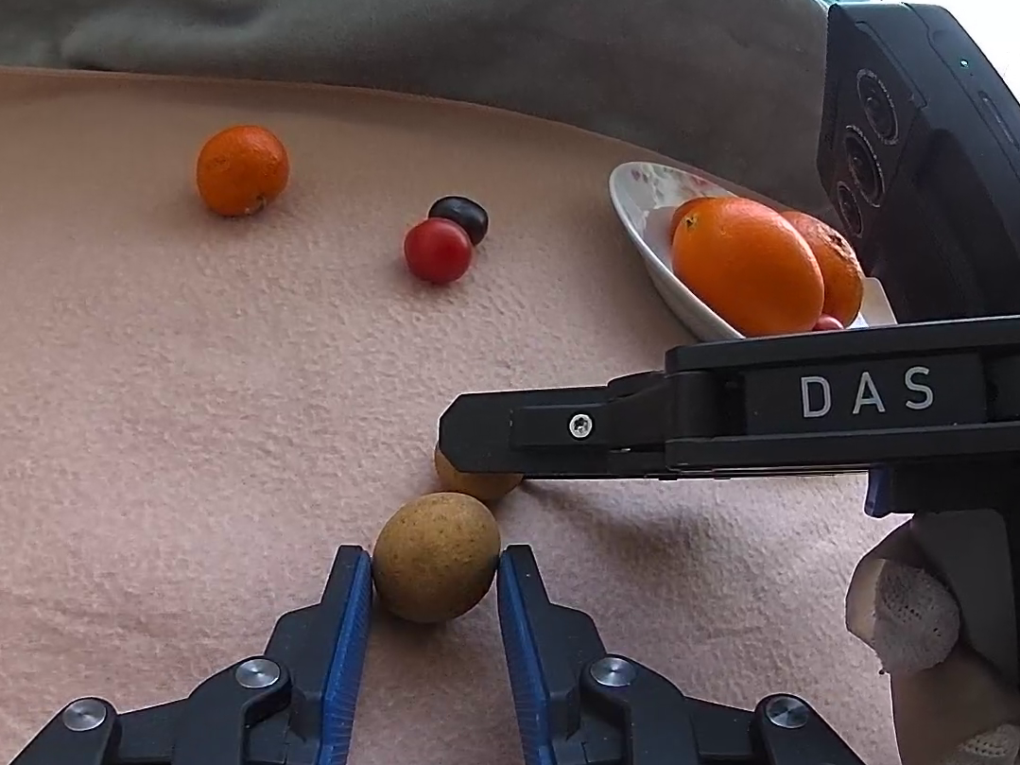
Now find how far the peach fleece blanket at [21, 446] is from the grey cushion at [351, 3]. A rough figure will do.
About 257 millimeters.

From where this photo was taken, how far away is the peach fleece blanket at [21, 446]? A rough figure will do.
About 124 millimeters.

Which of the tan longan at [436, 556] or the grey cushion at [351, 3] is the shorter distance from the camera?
The tan longan.

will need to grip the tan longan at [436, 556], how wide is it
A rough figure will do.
About 27 millimeters.

